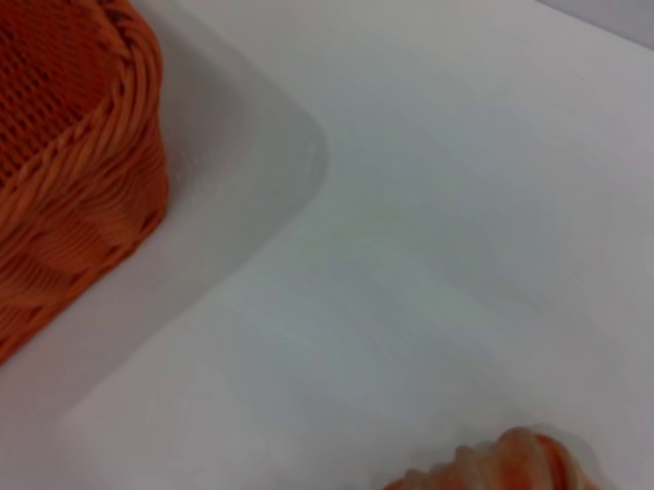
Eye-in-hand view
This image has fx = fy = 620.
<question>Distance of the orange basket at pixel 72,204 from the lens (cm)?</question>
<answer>approx. 19.8 cm</answer>
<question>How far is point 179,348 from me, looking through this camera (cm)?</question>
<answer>approx. 25.6 cm</answer>
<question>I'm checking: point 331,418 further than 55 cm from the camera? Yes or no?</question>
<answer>no</answer>
